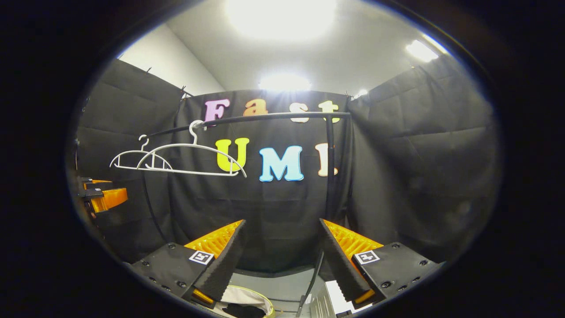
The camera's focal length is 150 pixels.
Where in the image do you see a rail, and how far from the camera (in mm)? If it isn't there, say "skip". column 265, row 117, 364 mm
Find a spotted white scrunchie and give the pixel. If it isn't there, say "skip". skip
Pixel column 244, row 207 or pixel column 195, row 108: which one is farther away from the camera? Pixel column 195, row 108.
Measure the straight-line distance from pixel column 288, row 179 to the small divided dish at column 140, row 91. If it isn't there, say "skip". skip
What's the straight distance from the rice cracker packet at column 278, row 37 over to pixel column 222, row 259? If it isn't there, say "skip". skip
